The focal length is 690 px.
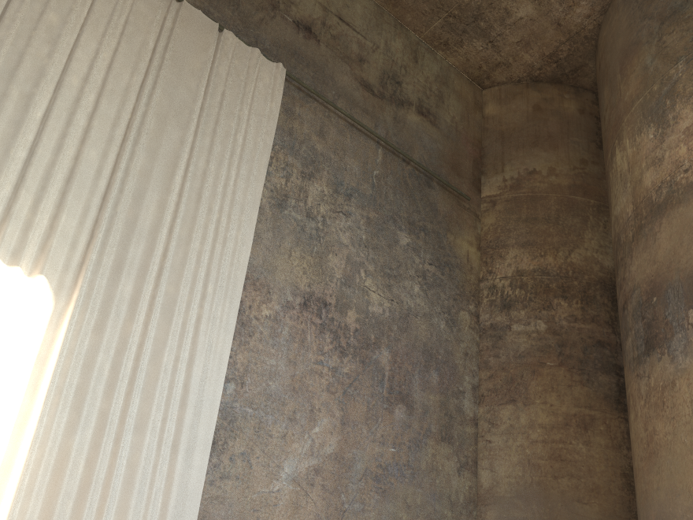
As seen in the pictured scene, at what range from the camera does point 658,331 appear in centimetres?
784

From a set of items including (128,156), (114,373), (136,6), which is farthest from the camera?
(136,6)

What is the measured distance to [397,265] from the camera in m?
9.66

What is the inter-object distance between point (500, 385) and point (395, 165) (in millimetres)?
3601

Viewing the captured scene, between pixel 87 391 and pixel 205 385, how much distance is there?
118 centimetres

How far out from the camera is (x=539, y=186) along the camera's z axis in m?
11.5

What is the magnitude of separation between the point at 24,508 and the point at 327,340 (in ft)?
12.8

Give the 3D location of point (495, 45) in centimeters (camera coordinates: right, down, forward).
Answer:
(255, -362, 1238)

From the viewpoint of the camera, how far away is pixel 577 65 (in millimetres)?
12522

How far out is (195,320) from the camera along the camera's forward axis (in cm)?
711

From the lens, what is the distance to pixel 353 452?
7.82 meters

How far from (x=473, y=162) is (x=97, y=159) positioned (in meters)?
6.71

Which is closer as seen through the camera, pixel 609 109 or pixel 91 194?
pixel 91 194

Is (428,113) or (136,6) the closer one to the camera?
(136,6)

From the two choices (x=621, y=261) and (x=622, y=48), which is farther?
(x=622, y=48)

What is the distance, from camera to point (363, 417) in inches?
320

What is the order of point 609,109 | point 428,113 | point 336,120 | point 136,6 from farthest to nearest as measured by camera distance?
point 428,113 > point 609,109 > point 336,120 > point 136,6

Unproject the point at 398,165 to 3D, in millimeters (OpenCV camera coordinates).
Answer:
(773, -1392, 10600)

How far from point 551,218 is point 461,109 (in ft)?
8.70

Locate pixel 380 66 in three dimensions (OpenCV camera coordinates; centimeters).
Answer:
(54, -298, 1134)

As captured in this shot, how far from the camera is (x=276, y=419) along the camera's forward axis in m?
7.36

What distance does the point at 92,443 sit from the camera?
589 cm

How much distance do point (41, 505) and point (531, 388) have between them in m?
6.46
